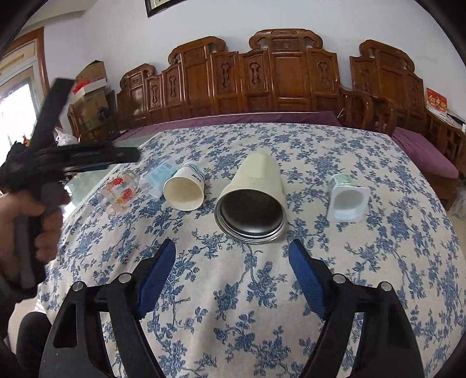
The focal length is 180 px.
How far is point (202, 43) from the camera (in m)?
1.01
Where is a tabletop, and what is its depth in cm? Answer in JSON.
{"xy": [379, 262], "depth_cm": 17.3}
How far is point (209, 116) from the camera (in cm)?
125.6
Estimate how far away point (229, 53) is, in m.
1.02
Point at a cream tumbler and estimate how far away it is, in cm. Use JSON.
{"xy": [253, 201], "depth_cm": 23.5}
